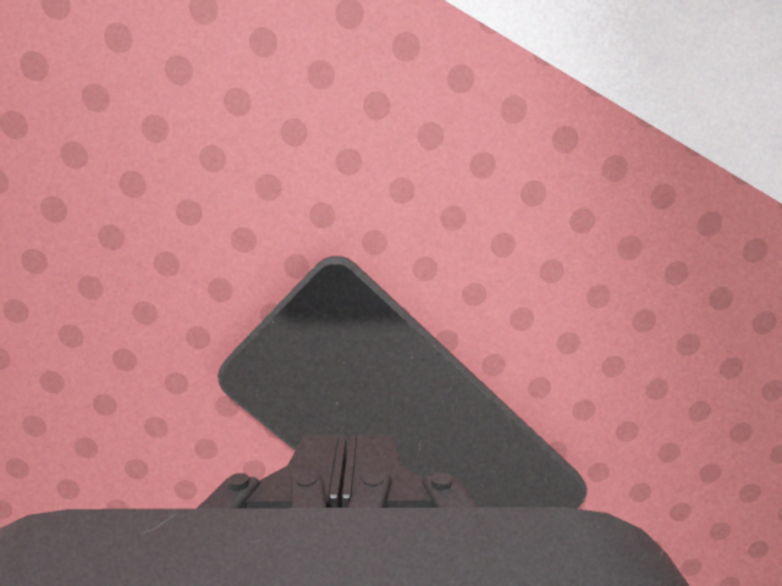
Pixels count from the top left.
How far left/right must the TCP travel to sit in line with the phone @ x=392, y=386 (cm)? Positive means left.
-1.3

Approach-axis distance from fingertips to the surface at x=687, y=308, please. Report lengths in cm.
8.0

Left/right offset of the surface at x=463, y=15 with respect to the end effector (cm)? Use signs: + is left.
-3.8

L/R offset to the surface at x=345, y=363 from the tips (cm)? Use signs: + is left.
0.6

How far sideways must you move the gripper to be aligned with the surface at x=687, y=308 (cm)? Count left as positive.
-13.2

How far above or below the gripper's pointing line is the surface at x=463, y=15 in the wrist camera image (cm)? Positive means down.
-12.5

